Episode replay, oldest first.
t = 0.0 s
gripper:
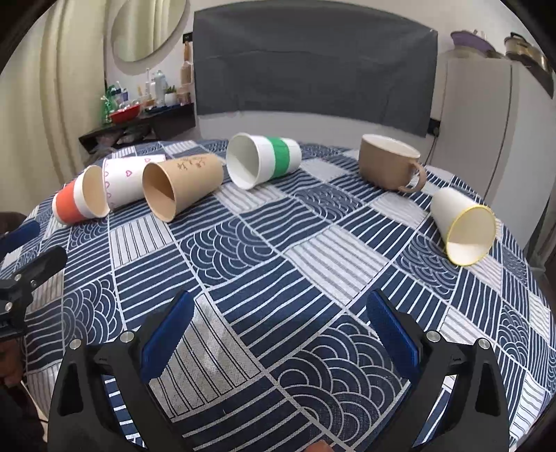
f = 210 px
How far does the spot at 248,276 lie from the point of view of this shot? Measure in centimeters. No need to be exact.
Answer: 17 cm
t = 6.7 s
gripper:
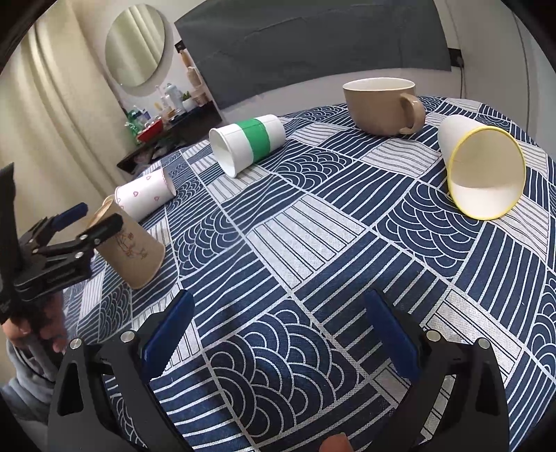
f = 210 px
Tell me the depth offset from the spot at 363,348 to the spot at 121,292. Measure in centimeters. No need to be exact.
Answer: 11 cm
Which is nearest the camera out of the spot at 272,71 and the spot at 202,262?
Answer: The spot at 202,262
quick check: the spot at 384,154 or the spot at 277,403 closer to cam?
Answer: The spot at 277,403
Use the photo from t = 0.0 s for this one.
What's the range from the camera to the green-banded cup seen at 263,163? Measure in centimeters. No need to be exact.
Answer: 25 cm
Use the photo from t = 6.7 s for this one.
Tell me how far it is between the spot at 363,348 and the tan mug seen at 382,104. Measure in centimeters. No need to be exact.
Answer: 24 cm
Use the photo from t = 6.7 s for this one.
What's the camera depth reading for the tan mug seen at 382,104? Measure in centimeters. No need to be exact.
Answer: 19 cm
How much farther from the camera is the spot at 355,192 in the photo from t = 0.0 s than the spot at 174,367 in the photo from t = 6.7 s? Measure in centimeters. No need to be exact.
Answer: 17 cm
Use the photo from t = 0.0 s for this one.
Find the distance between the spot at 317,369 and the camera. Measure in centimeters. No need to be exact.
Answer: 11 cm
